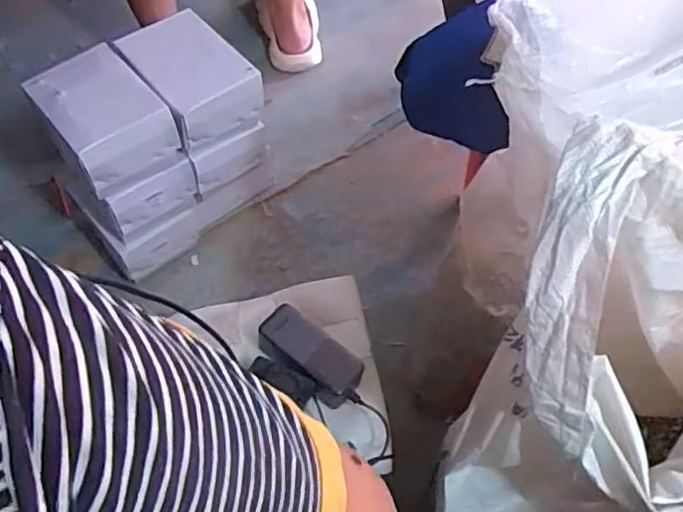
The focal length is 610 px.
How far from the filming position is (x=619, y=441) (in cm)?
49.2

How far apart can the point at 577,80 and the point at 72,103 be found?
627mm

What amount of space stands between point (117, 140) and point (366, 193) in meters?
0.48

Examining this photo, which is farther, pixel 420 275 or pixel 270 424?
pixel 420 275

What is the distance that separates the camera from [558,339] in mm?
429

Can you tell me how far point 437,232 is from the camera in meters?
1.06

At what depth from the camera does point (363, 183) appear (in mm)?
1131

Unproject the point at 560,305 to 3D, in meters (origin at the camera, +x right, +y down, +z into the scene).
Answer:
(0.149, 0.033, 0.414)

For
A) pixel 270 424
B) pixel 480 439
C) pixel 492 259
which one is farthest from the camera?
pixel 492 259

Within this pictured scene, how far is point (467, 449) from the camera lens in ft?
1.88

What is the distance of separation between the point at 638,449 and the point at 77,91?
76.5 cm

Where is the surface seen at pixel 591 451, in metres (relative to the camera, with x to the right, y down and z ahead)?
(0.204, 0.160, 0.497)

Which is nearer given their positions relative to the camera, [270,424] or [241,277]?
[270,424]

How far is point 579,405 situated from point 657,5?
1.014ft

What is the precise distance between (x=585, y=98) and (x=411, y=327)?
1.823ft

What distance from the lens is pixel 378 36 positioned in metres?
1.35

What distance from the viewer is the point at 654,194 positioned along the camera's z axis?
0.43 meters

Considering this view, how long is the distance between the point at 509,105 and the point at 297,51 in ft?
2.76

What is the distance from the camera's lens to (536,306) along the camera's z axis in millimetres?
422

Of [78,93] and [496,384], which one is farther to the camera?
[78,93]

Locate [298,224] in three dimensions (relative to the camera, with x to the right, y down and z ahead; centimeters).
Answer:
(-7.7, -5.5, 107.9)

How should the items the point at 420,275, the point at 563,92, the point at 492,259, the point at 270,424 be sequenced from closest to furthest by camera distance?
the point at 270,424, the point at 563,92, the point at 492,259, the point at 420,275

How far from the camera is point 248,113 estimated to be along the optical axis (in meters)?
0.89
